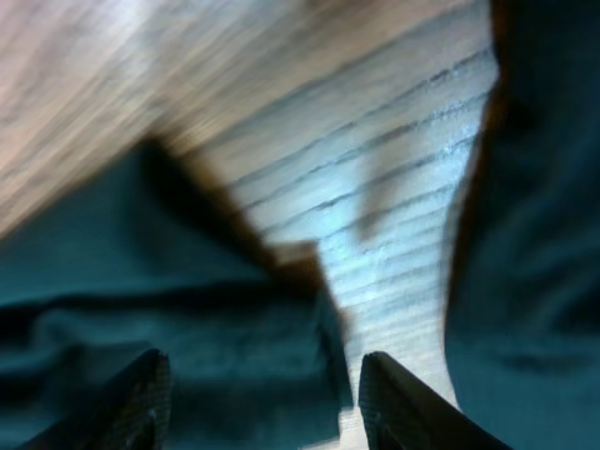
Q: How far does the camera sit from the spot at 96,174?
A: ~9.5 cm
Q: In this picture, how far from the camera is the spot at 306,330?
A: ~12.6 cm
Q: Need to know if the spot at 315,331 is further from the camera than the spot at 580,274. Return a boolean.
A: True
